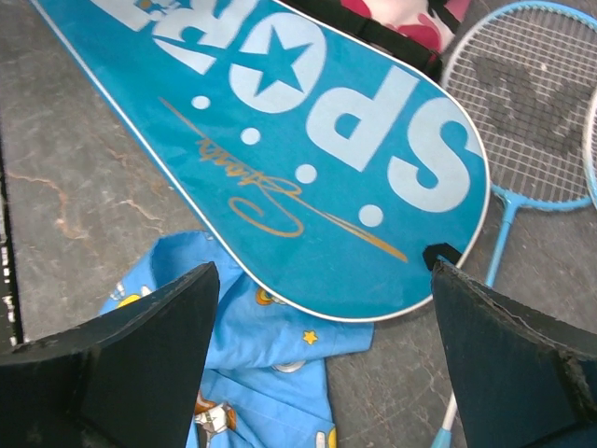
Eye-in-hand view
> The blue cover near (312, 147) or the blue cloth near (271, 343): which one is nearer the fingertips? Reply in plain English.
Of the two candidates, the blue cover near (312, 147) and the blue cloth near (271, 343), the one nearest the TCP is the blue cloth.
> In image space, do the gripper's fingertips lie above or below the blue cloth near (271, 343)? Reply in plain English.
The gripper's fingertips appear above the blue cloth near (271, 343) in the 2D image.
